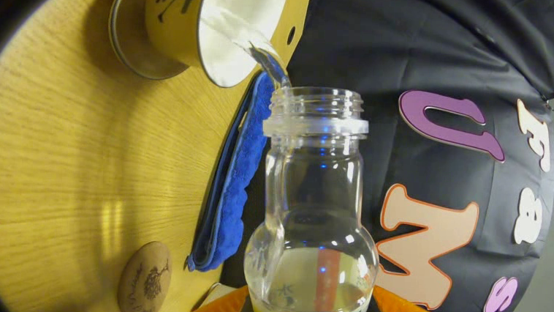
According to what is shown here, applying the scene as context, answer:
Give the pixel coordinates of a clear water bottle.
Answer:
(313, 206)

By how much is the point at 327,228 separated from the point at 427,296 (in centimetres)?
63.7

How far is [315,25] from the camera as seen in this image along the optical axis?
65.8 centimetres

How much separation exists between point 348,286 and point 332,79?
62.6 centimetres

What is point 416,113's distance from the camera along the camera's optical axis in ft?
1.783

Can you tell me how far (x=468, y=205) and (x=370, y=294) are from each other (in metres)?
0.644

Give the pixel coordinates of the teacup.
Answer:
[211, 4]

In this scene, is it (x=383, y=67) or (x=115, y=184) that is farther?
(x=383, y=67)

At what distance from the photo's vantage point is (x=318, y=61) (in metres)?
0.628

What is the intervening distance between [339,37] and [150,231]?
745 mm

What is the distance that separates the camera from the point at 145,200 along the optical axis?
6.30 inches

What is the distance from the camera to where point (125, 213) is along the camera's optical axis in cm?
13.4

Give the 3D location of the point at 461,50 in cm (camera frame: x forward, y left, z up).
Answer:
(59.2, -65.6, 48.9)

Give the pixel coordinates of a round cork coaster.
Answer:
(144, 280)

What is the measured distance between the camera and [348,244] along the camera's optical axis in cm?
8.3

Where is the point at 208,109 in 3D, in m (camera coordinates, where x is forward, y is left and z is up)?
(0.242, 0.075, 0.058)

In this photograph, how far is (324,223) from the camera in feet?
0.277

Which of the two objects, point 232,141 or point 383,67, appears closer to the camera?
point 232,141

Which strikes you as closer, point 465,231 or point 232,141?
point 232,141

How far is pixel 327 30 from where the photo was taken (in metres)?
0.648
